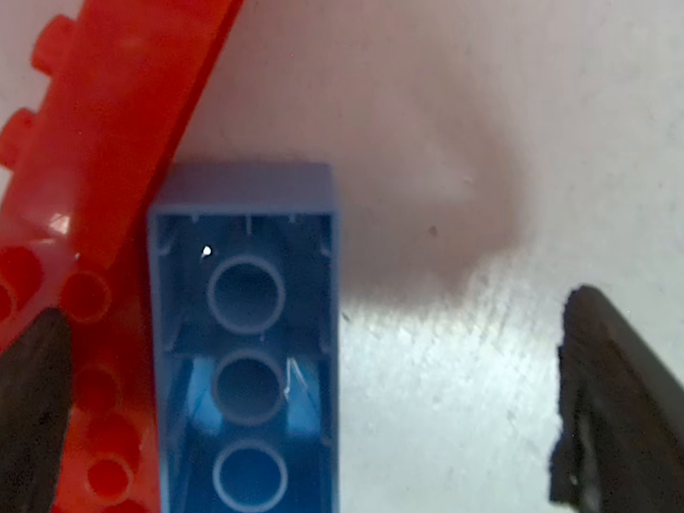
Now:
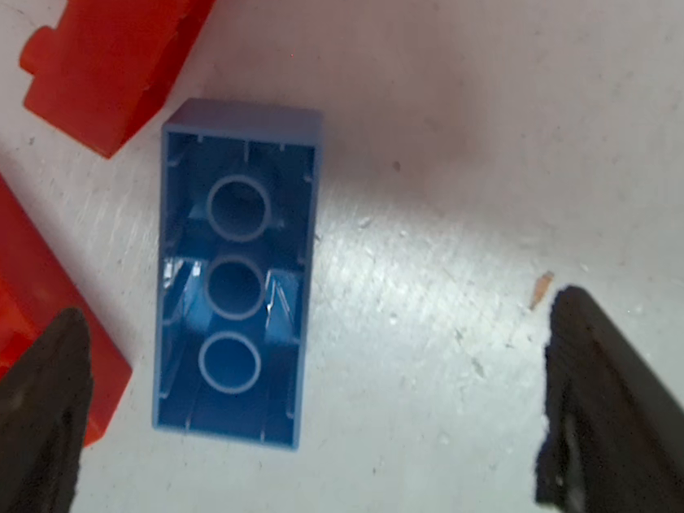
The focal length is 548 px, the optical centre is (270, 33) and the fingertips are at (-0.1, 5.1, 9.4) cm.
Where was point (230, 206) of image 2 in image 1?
[236, 294]
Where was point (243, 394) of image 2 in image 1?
[268, 512]
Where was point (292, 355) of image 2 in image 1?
[322, 456]
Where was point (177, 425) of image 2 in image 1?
out of view
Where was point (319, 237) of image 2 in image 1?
[345, 317]
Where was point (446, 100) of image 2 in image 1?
[484, 154]
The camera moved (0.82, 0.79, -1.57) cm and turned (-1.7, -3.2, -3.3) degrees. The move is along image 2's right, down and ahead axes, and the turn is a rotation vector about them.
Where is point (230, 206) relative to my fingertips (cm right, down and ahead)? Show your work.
Same point in image 1: (236, 294)
Lens distortion: small
With the camera's turn undone = (236, 294) rotated by (1.7, 3.2, 3.3) degrees = (253, 272)
Shift in y = 272 - 206 = 66 px
Pixels from centre = 272 - 33 = 239 px
Depth = (focal length * move down - pixels from centre * move ahead) / shift = (548 * 0.79 - 239 * (-1.57)) / 66 = (432.92 - (-375.23)) / 66 = 808.15 / 66 = 12.2 cm
Right of the camera: about -0.9 cm
Down from the camera: about 3.6 cm
Offset = (right, down, depth) - fingertips = (-0.9, 3.6, 12.2) - (-0.1, 5.1, 9.4) = (-0.8, -1.5, 2.8) cm
Between the fingers? no
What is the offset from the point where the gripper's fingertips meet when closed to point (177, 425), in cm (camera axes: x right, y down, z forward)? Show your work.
Same point in image 1: out of view, so can't triangulate
Estimated depth: about 11.5 cm
Right of the camera: about -2.0 cm
Down from the camera: about 7.7 cm
Offset = (right, down, depth) - fingertips = (-2.0, 7.7, 11.5) - (-0.1, 5.1, 9.4) = (-1.9, 2.6, 2.1) cm
Between the fingers? no
